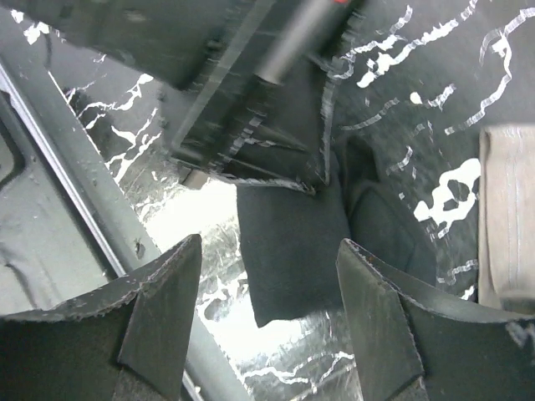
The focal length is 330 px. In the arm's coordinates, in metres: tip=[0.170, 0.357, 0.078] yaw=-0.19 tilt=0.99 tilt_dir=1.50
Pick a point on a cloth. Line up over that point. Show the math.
Cloth: at (294, 231)
Where the gripper would land: (283, 244)
Gap right in the picture ≈ 0.007 m
Gap up in the picture ≈ 0.007 m
Picture right, in the arm's axes = (cos(yaw), sin(yaw)) = (cos(-0.19), sin(-0.19)) = (0.982, -0.189)
Picture up, in the arm's axes = (-sin(yaw), cos(yaw)) = (0.189, 0.982)
Move = gap right * picture right + gap up * picture up = 0.007 * (0.982, -0.189) + 0.007 * (0.189, 0.982) = (0.008, 0.006) m
Goal = tip + move = (0.170, 0.357) + (0.008, 0.006) = (0.178, 0.363) m
Length of the move = sqrt(0.008^2 + 0.006^2) = 0.010 m
Already lined up (within 0.02 m)? 0.010 < 0.02, so yes
